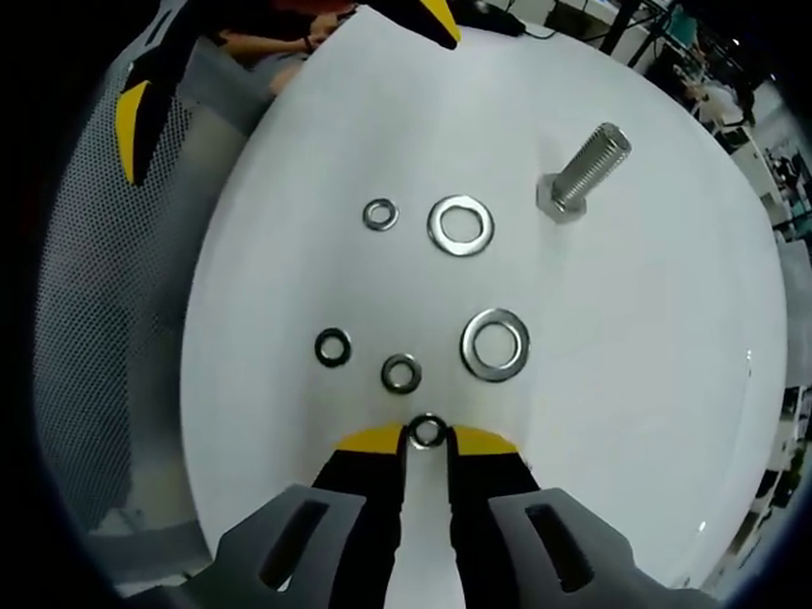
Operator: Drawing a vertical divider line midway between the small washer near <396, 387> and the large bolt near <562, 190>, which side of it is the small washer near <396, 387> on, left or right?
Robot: left
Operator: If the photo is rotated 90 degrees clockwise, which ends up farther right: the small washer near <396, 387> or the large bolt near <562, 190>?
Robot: the large bolt
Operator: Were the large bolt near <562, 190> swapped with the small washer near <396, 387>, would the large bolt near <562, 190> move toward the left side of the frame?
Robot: yes
